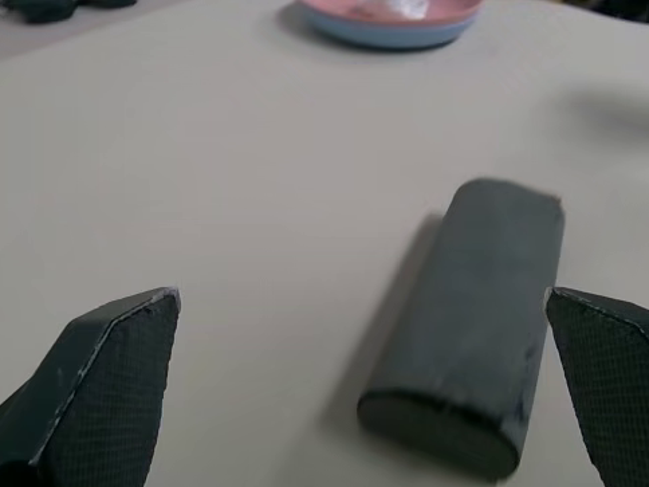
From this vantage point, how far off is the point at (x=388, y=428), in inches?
~7.6 in
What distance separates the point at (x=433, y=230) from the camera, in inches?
~11.7 in
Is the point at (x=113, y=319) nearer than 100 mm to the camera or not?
yes
